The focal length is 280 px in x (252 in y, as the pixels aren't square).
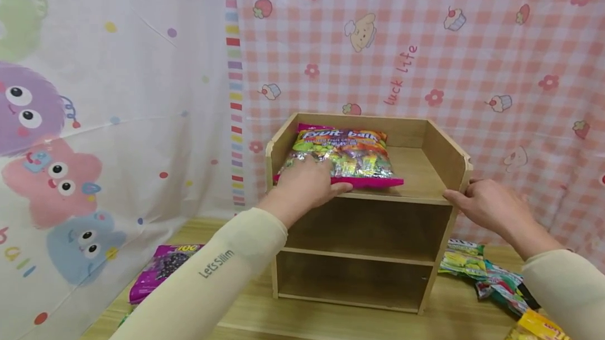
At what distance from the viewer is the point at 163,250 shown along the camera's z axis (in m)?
0.685

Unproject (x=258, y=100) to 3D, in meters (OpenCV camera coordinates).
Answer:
(-0.106, -0.187, 0.670)

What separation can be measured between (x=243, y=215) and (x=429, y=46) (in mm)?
528

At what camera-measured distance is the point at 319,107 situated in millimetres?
668

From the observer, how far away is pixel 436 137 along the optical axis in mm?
559

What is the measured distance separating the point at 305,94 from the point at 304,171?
325 millimetres

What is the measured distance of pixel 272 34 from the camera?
59.2cm

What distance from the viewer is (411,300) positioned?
0.606 m

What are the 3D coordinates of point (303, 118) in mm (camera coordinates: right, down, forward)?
(2, -137, 667)

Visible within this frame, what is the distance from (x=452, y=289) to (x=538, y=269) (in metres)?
0.406

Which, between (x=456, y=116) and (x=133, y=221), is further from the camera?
(x=133, y=221)

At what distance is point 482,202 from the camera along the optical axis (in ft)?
1.210

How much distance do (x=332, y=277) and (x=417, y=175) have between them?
338mm

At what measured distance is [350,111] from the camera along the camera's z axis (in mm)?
655

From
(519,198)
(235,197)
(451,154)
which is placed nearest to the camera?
(519,198)

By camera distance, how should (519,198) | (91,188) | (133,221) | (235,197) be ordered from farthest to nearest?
(235,197) → (133,221) → (91,188) → (519,198)

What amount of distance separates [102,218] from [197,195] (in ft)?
0.895

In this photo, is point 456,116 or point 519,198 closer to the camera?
point 519,198

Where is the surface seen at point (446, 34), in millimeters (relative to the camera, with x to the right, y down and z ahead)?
(291, -304, 541)

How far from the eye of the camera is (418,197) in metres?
0.463

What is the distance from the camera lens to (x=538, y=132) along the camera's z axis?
59.5 centimetres

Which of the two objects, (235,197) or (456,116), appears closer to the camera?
(456,116)

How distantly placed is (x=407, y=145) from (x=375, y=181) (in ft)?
0.812
